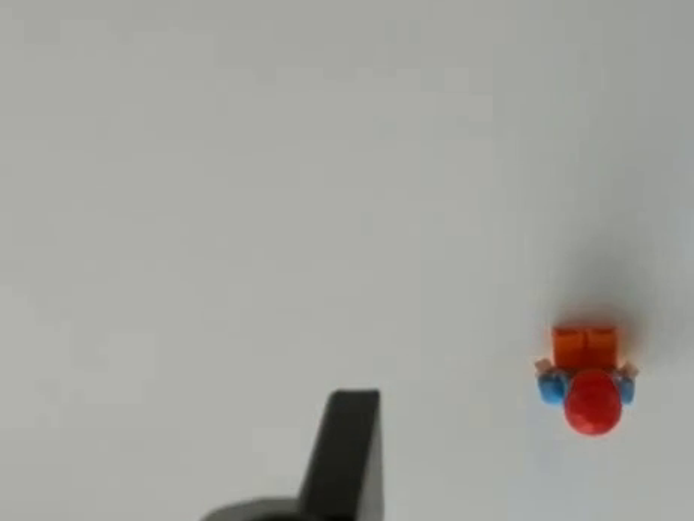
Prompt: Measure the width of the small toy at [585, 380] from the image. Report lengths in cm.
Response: 2.1 cm.

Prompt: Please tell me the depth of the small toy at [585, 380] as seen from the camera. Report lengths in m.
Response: 0.234 m.

